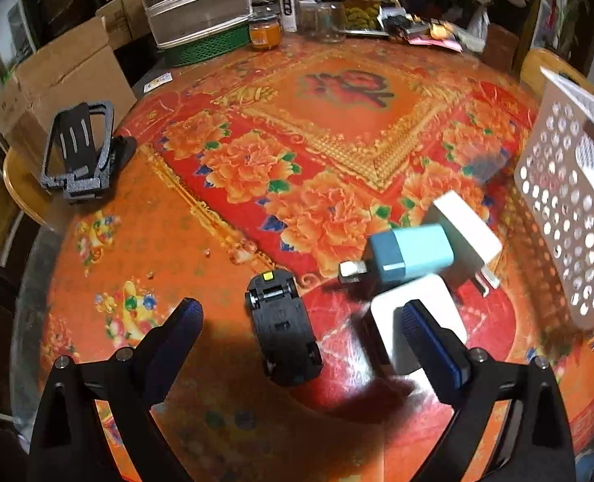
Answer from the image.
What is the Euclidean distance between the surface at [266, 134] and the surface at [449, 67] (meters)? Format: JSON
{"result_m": 0.406}
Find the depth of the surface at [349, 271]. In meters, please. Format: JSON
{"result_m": 0.136}
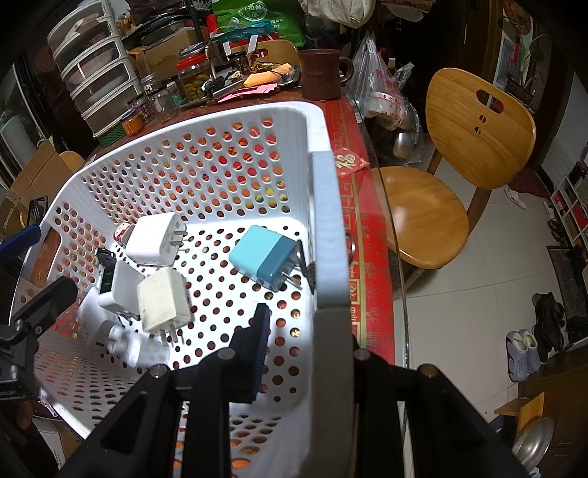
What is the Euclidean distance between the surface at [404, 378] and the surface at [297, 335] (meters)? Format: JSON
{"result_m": 0.125}
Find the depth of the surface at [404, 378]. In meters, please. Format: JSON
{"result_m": 0.069}
